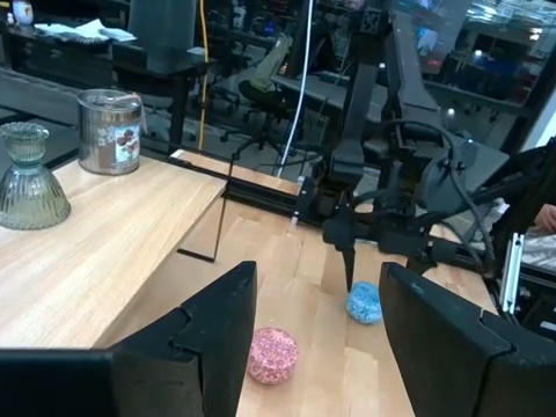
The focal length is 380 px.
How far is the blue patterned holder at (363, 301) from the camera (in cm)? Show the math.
True size ≈ 6.3 cm
Opposite edges: (364, 282), (364, 323)
Size in pixels = 323 − 282 = 41 px
Distance = focal length × true size / size in pixels = 380 × 6.3 / 41 = 58.4 cm
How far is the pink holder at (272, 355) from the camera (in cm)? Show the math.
True size ≈ 6.5 cm
Opposite edges: (266, 384), (279, 329)
Size in pixels = √((279 − 266)² + (384 − 329)²) = 57 px
Distance = focal length × true size / size in pixels = 380 × 6.5 / 57 = 43.3 cm
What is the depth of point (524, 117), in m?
3.414
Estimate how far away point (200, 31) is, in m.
2.911
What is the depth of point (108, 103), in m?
0.462
